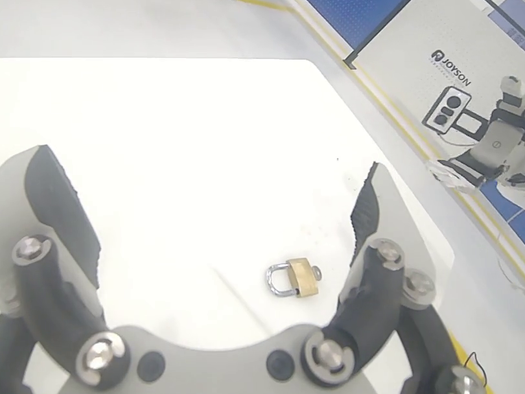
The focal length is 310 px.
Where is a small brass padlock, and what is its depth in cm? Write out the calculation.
Position in the image: (303, 276)
Endpoints: (293, 258), (293, 295)
Span in the image = 295 - 258 = 37 px
Physical span ≈ 4.4 cm
Depth = focal length · physical span / span in the image = 310 · 4.4 / 37 = 36.9 cm
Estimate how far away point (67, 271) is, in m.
0.07
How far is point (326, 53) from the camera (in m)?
3.01
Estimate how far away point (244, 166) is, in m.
0.46
